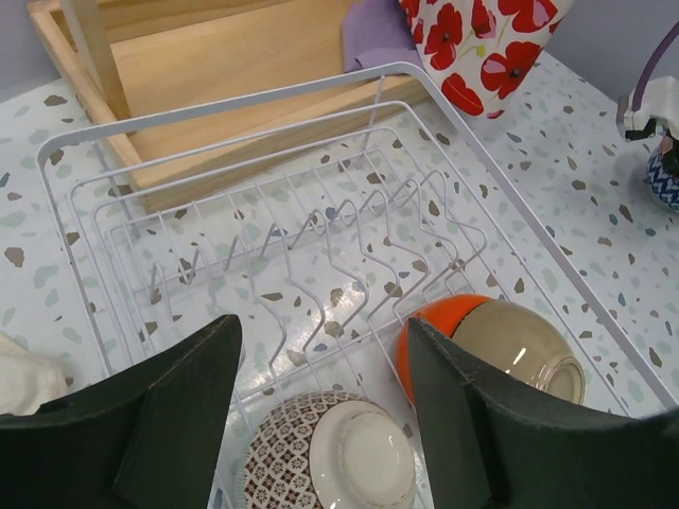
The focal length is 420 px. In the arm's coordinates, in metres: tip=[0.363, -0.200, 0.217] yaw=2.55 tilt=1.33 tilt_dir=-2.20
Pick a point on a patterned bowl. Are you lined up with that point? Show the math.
Patterned bowl: pixel (326, 450)
Going straight down, the gripper lands at: (294, 392)
Error right in the picture: about 0.018 m
Error up in the picture: about -0.035 m
Picture right, in the arm's axes = (cos(yaw), sin(yaw)) = (cos(2.55), sin(2.55)) = (-0.830, 0.558)
Picture up, in the arm's axes = (-sin(yaw), cos(yaw)) = (-0.558, -0.830)
Move = error right * picture right + error up * picture up = 0.018 * (-0.830, 0.558) + (-0.035) * (-0.558, -0.830) = (0.005, 0.039) m
New position = tip + move = (0.363, -0.200) + (0.005, 0.039) = (0.368, -0.161) m
Length of the move = sqrt(0.005^2 + 0.039^2) = 0.039 m
Lined up (within 0.02 m)? 0.039 >= 0.02, so no
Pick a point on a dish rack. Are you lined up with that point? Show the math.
Dish rack: pixel (368, 228)
Going straight down, the gripper lands at: (294, 392)
Error right in the picture: about 0.071 m
Error up in the picture: about 0.176 m
Picture right, in the arm's axes = (cos(yaw), sin(yaw)) = (cos(2.55), sin(2.55)) = (-0.830, 0.558)
Picture up, in the arm's axes = (-sin(yaw), cos(yaw)) = (-0.558, -0.830)
Move = error right * picture right + error up * picture up = 0.071 * (-0.830, 0.558) + 0.176 * (-0.558, -0.830) = (-0.157, -0.106) m
New position = tip + move = (0.363, -0.200) + (-0.157, -0.106) = (0.206, -0.306) m
Length of the move = sqrt((-0.157)^2 + (-0.106)^2) = 0.189 m
Lined up (within 0.02 m)? 0.189 >= 0.02, so no
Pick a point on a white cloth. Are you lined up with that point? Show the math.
White cloth: pixel (32, 379)
Going straight down, the gripper lands at: (294, 392)
Error right in the picture: about -0.173 m
Error up in the picture: about 0.008 m
Picture right, in the arm's axes = (cos(yaw), sin(yaw)) = (cos(2.55), sin(2.55)) = (-0.830, 0.558)
Picture up, in the arm's axes = (-sin(yaw), cos(yaw)) = (-0.558, -0.830)
Move = error right * picture right + error up * picture up = -0.173 * (-0.830, 0.558) + 0.008 * (-0.558, -0.830) = (0.139, -0.103) m
New position = tip + move = (0.363, -0.200) + (0.139, -0.103) = (0.502, -0.303) m
Length of the move = sqrt(0.139^2 + (-0.103)^2) = 0.173 m
Lined up (within 0.02 m)? 0.173 >= 0.02, so no
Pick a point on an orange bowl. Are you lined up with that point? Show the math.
Orange bowl: pixel (444, 313)
Going straight down, the gripper lands at: (294, 392)
Error right in the picture: about 0.108 m
Error up in the picture: about 0.059 m
Picture right, in the arm's axes = (cos(yaw), sin(yaw)) = (cos(2.55), sin(2.55)) = (-0.830, 0.558)
Picture up, in the arm's axes = (-sin(yaw), cos(yaw)) = (-0.558, -0.830)
Move = error right * picture right + error up * picture up = 0.108 * (-0.830, 0.558) + 0.059 * (-0.558, -0.830) = (-0.123, 0.011) m
New position = tip + move = (0.363, -0.200) + (-0.123, 0.011) = (0.240, -0.189) m
Length of the move = sqrt((-0.123)^2 + 0.011^2) = 0.123 m
Lined up (within 0.02 m)? 0.123 >= 0.02, so no
